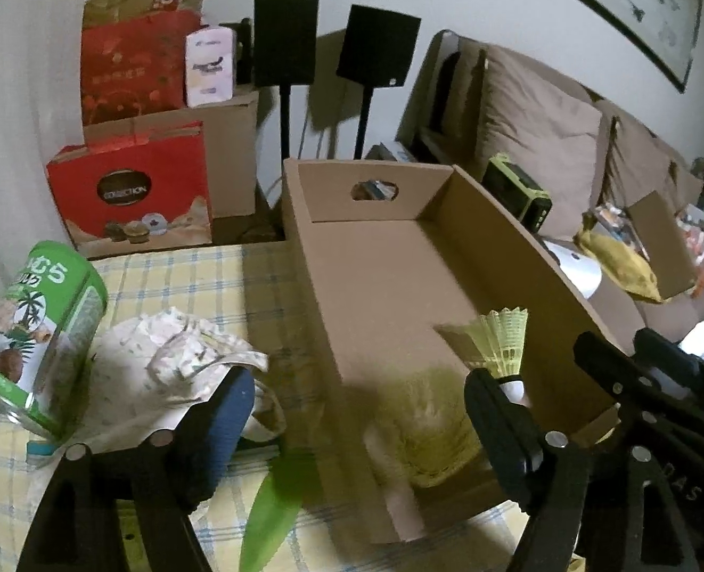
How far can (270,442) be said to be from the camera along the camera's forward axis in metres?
0.217

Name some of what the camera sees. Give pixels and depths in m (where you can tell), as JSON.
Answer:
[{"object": "green can", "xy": [35, 336]}, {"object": "crumpled patterned cloth", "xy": [174, 356], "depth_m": 0.195}, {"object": "yellow checked cloth", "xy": [190, 282], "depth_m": 0.318}]

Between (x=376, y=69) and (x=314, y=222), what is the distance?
0.554 meters

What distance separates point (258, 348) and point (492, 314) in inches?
8.16

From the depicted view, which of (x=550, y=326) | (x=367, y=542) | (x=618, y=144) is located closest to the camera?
(x=367, y=542)

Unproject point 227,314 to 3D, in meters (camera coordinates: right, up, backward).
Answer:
(-0.118, -0.027, -0.297)

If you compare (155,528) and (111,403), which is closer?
(155,528)

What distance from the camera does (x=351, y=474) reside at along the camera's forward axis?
19.4 centimetres

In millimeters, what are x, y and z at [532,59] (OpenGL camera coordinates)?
(570, 723, -746)

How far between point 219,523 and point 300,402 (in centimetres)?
11.6

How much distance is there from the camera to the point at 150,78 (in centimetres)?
43.7

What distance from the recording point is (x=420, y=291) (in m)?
0.352

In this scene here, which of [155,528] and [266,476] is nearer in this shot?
[155,528]

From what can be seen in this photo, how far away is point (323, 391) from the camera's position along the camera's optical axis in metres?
0.255

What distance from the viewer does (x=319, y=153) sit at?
3.416ft

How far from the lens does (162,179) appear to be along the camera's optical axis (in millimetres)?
497

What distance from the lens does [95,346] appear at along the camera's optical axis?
0.786 feet

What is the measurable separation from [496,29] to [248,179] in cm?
95.5
